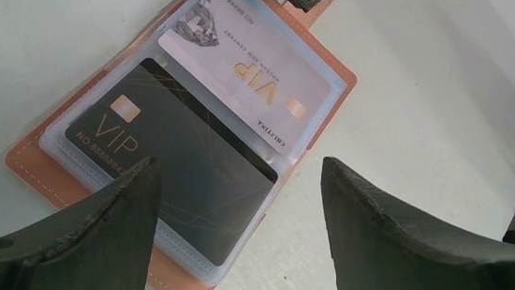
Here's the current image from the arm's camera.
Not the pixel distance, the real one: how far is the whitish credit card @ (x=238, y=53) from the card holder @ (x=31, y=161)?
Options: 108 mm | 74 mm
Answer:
108 mm
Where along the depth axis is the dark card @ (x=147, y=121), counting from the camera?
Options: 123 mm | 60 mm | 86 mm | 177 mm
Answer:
177 mm
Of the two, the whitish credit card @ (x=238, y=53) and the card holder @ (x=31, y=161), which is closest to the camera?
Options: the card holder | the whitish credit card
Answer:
the card holder
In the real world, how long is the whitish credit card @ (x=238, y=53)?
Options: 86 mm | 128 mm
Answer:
86 mm
